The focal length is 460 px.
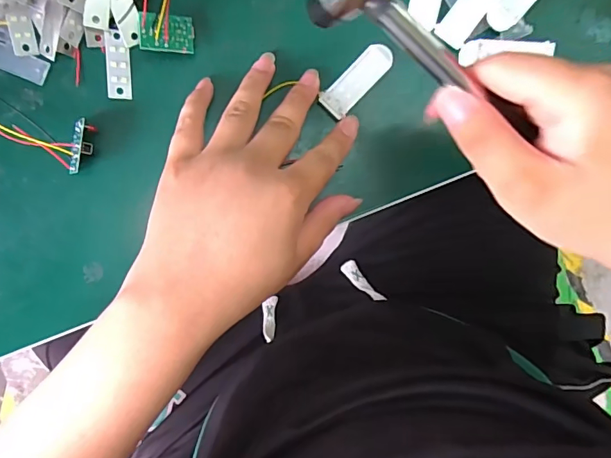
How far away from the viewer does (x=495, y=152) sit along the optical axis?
0.250 metres

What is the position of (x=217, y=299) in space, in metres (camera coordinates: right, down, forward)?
(-0.049, 0.038, 0.246)

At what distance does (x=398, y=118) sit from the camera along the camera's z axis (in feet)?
1.105

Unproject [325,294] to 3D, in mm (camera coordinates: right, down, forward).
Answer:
(18, 69, 495)

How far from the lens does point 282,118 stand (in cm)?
29.9

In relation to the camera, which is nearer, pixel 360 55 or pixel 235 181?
pixel 235 181

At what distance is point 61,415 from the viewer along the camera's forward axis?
9.45 inches

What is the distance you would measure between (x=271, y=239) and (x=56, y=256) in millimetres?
161

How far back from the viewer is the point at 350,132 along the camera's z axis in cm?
32.1

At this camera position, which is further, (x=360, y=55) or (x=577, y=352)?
(x=577, y=352)

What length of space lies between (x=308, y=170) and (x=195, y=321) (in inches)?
4.31

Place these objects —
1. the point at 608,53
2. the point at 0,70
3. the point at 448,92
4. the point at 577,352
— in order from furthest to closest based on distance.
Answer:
the point at 577,352, the point at 608,53, the point at 0,70, the point at 448,92

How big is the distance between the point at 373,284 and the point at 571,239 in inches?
9.76

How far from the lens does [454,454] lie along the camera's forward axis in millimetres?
267

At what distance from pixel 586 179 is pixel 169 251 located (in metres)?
0.206

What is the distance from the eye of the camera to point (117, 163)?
31.2cm

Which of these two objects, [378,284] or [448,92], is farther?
[378,284]

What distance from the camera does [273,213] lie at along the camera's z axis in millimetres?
258

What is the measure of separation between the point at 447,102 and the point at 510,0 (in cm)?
12.8

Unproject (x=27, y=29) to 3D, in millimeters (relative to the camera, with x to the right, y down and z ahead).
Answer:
(-189, -136, 293)

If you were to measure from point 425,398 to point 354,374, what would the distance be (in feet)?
0.187

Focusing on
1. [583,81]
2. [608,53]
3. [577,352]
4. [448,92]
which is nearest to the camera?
[583,81]

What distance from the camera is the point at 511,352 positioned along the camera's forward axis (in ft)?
1.486
